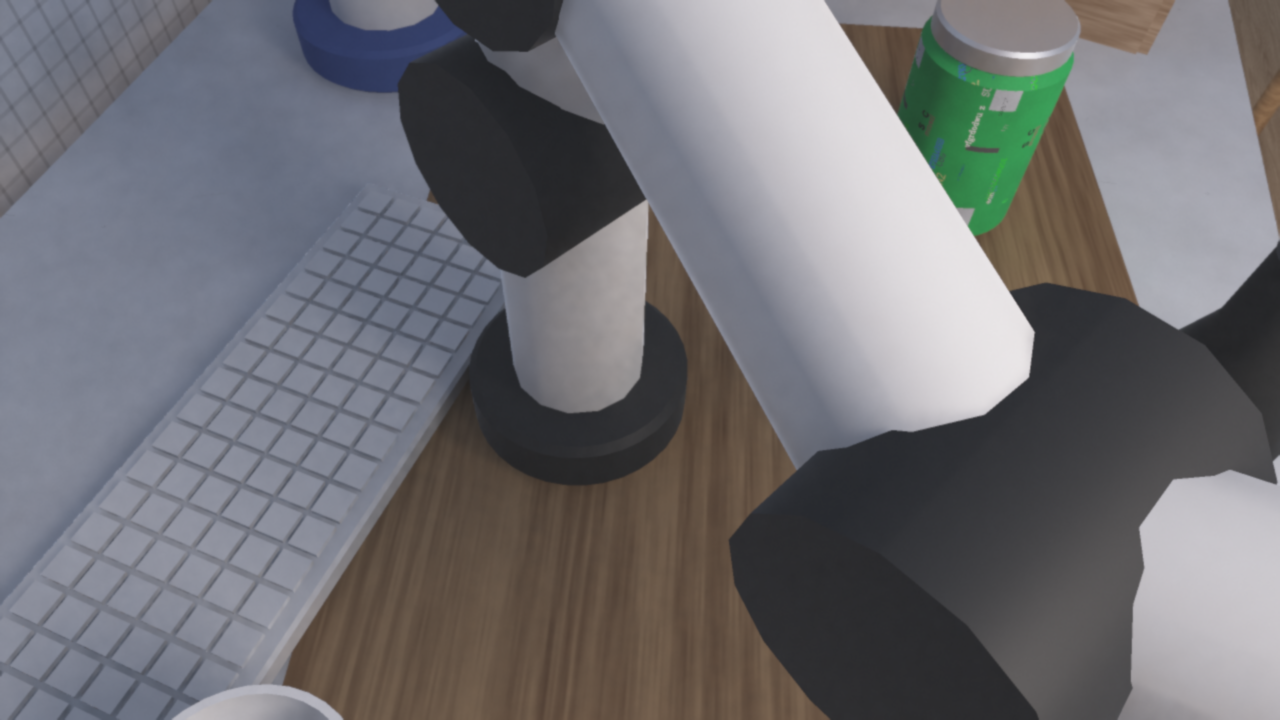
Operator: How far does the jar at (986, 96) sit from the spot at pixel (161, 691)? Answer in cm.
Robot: about 49.9 cm
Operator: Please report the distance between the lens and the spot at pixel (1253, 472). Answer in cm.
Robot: about 21.0 cm
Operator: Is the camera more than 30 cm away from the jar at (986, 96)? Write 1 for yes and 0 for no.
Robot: 1
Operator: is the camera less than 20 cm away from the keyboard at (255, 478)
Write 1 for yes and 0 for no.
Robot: 0
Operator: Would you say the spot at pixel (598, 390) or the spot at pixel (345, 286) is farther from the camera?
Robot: the spot at pixel (345, 286)
